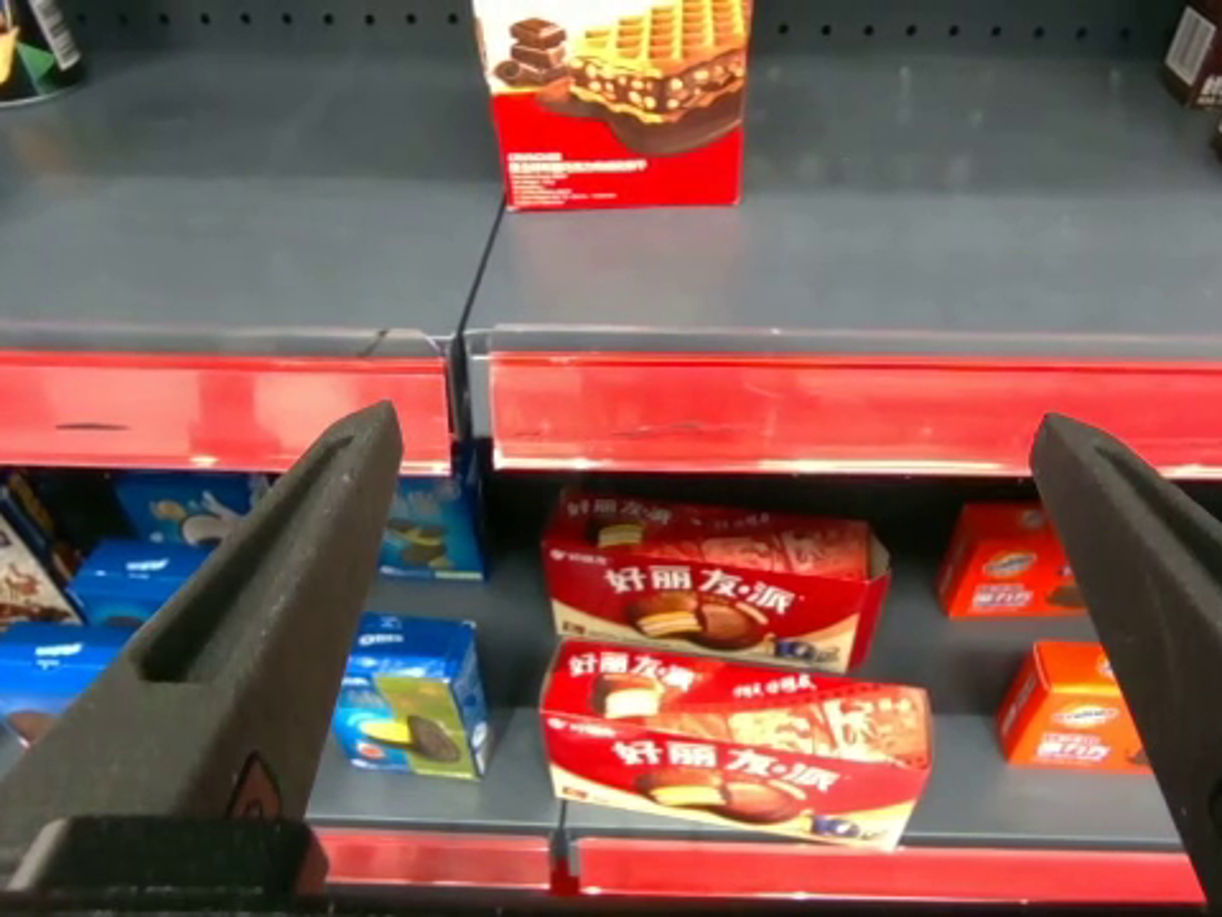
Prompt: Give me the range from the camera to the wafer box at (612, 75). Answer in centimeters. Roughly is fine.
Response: ~30 centimeters

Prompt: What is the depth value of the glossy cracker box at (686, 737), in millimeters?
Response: ~495 millimeters

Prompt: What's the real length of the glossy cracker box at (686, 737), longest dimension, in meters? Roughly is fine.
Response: ~0.23 meters

